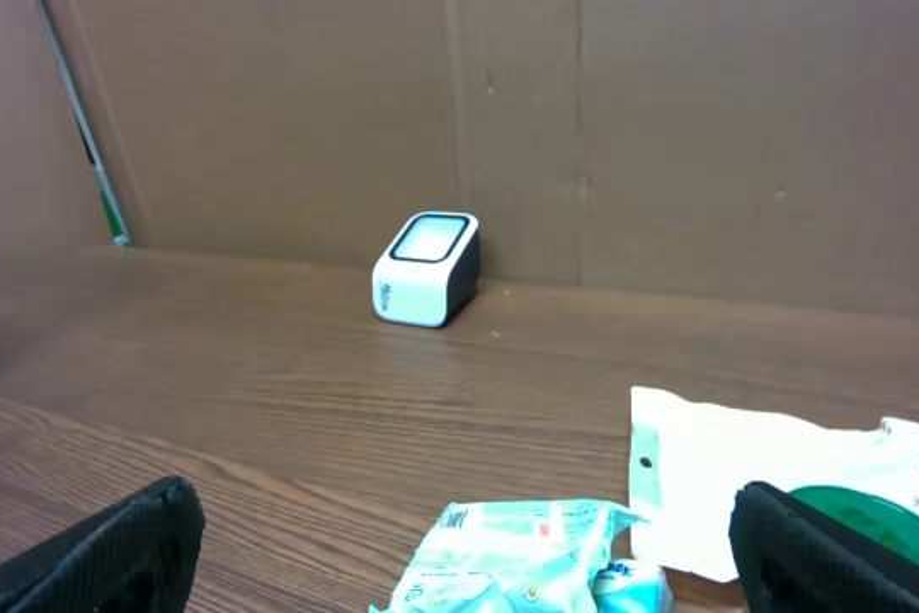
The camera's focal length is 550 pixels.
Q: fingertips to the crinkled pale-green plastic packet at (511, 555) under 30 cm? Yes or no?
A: Yes
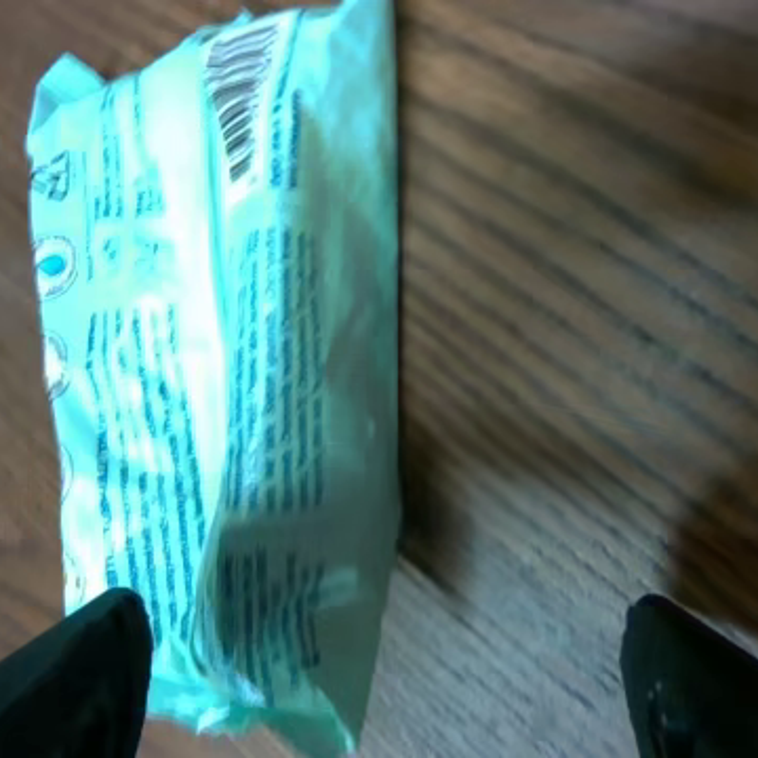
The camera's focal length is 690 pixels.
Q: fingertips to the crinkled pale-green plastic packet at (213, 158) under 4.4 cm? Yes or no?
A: No
